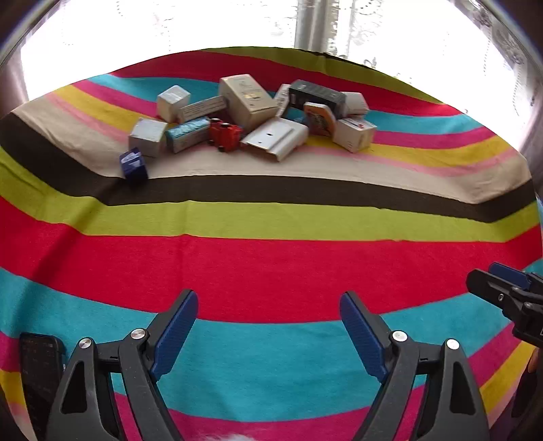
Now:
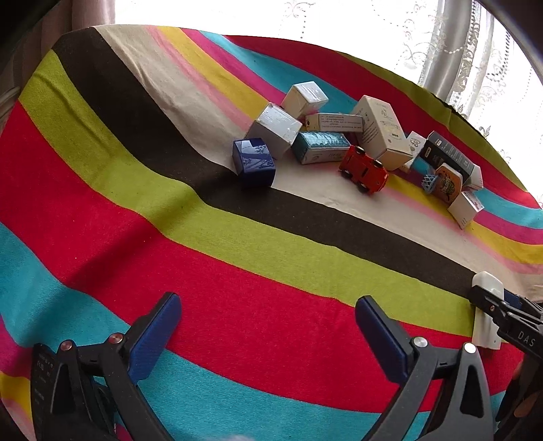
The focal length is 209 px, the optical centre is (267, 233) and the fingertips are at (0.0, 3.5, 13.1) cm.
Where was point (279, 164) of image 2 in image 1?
[157, 160]
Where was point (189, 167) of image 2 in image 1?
[93, 185]
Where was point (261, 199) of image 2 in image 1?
[141, 189]
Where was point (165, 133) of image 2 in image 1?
[73, 169]
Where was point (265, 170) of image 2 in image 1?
[137, 169]
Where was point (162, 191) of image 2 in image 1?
[76, 206]
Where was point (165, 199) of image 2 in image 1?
[78, 210]
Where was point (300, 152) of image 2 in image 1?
[171, 144]
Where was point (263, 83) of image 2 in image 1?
[141, 102]
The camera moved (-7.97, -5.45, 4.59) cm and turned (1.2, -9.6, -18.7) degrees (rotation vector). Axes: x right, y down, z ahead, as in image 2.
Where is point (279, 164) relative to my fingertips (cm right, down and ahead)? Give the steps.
Same point in image 1: (157, 160)
Lens distortion: too large to triangulate
Estimated depth ≈ 21.4 cm
Right of the camera ≈ 1.3 cm
Down from the camera ≈ -7.3 cm
From the fingertips = (right, down, depth) - fingertips = (1.3, -7.3, 21.4) - (0.0, 3.5, 13.1) = (1.3, -10.8, 8.3) cm
Between the fingers? no
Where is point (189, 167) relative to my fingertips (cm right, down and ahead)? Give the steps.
Same point in image 1: (93, 185)
Lens distortion: too large to triangulate
Estimated depth ≈ 16.3 cm
Right of the camera ≈ -6.6 cm
Down from the camera ≈ -5.6 cm
From the fingertips = (right, down, depth) - fingertips = (-6.6, -5.6, 16.3) - (0.0, 3.5, 13.1) = (-6.6, -9.1, 3.2) cm
Between the fingers? no
